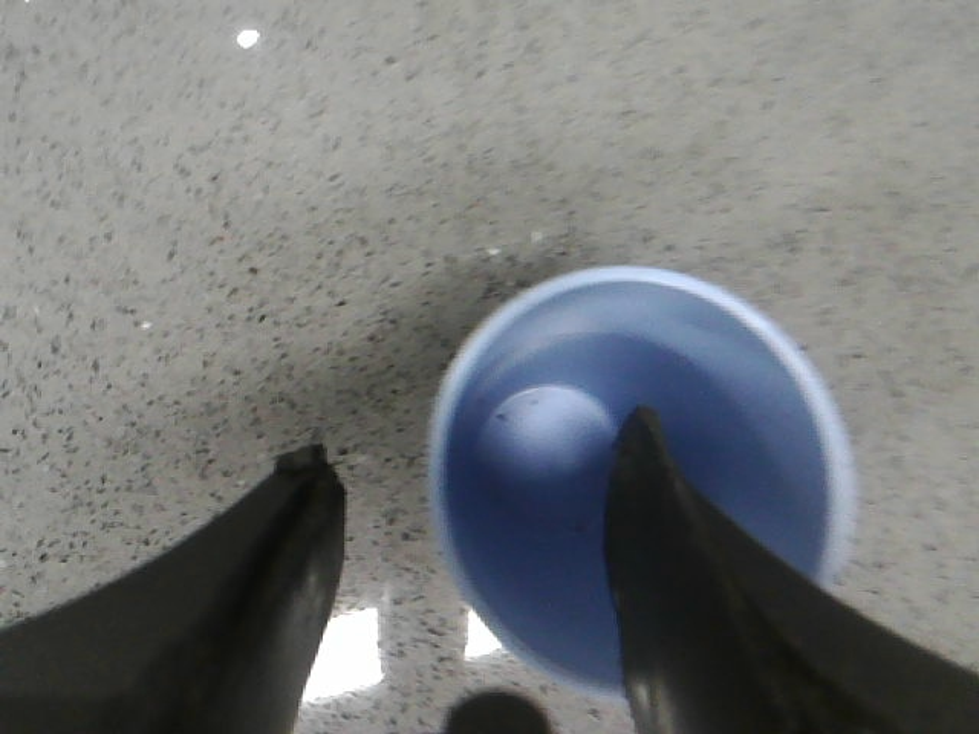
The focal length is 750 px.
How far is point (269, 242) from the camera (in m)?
0.249
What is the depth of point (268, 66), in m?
0.259
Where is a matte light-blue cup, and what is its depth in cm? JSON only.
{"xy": [600, 343], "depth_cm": 18.7}
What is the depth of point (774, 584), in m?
0.079
